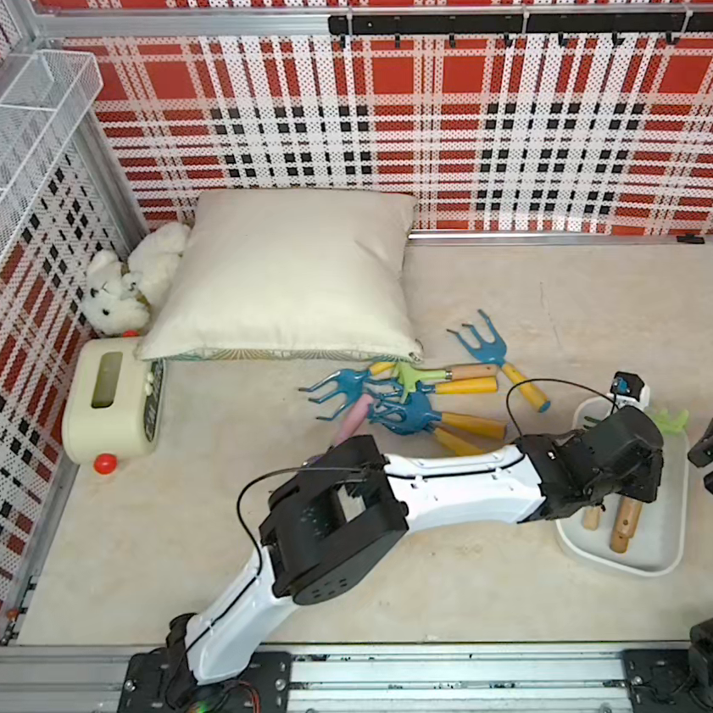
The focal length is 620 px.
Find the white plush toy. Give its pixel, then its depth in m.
(119, 290), 1.053 m
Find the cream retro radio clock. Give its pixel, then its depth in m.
(113, 399), 0.899 m
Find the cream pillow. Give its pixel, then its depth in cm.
(289, 274), 102.0 cm
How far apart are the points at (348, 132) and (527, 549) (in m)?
0.74
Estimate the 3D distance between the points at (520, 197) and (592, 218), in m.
0.16
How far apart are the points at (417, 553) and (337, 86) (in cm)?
73.7
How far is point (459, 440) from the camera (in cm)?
94.7
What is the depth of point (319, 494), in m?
0.53
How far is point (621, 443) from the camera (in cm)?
63.3
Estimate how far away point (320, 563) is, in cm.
50.5
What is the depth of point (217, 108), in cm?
106.1
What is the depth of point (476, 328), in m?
1.10
